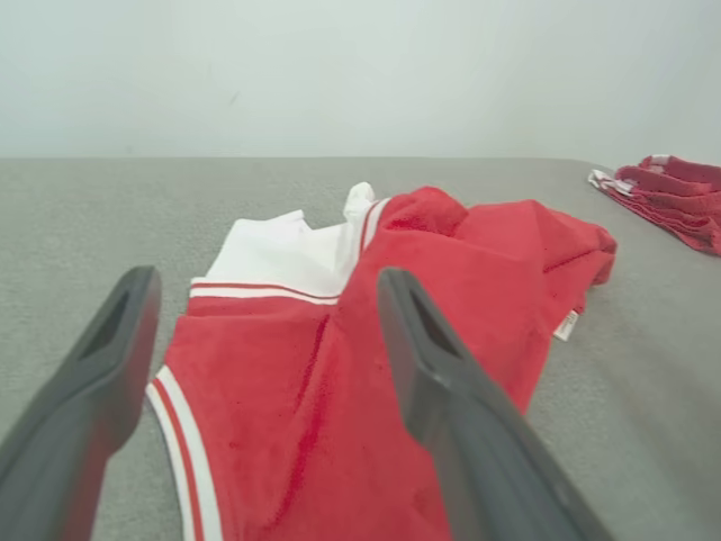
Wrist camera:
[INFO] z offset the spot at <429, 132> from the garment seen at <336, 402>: 57.2 cm
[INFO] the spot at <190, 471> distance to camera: 21.3 cm
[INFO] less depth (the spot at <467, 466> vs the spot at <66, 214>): The spot at <467, 466>
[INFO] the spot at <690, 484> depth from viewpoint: 31.5 cm
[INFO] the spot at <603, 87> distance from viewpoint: 94.3 cm
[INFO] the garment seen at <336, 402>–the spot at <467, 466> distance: 17.8 cm
